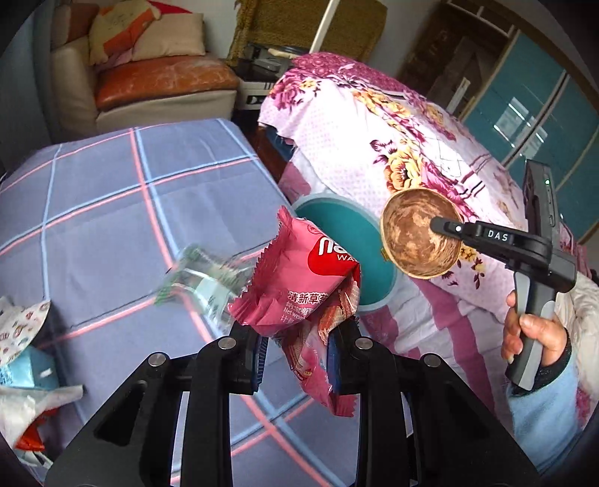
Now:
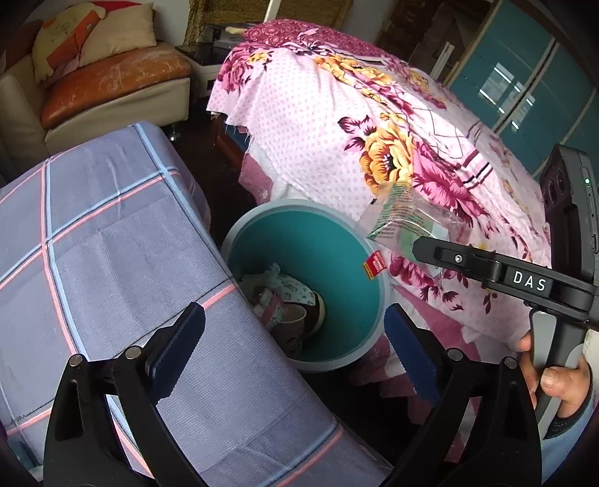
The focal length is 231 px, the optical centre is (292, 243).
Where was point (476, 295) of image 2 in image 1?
[468, 274]
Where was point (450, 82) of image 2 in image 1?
[466, 116]
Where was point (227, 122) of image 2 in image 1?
[278, 133]
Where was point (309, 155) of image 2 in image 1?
[345, 165]
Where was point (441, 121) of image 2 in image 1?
[446, 149]
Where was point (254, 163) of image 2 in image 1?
[295, 170]
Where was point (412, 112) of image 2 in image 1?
[424, 140]
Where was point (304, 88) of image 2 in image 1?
[346, 115]
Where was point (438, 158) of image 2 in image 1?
[441, 174]
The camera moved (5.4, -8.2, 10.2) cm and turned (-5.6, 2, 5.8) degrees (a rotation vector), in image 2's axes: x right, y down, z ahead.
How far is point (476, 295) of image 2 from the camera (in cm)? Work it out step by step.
In image 1: (468, 274)
Lens distortion: too large to triangulate
Depth by eye ~ 24.1 cm
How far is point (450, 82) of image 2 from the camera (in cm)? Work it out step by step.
In image 1: (466, 116)
Lens distortion: too large to triangulate
Depth by eye ~ 157.8 cm
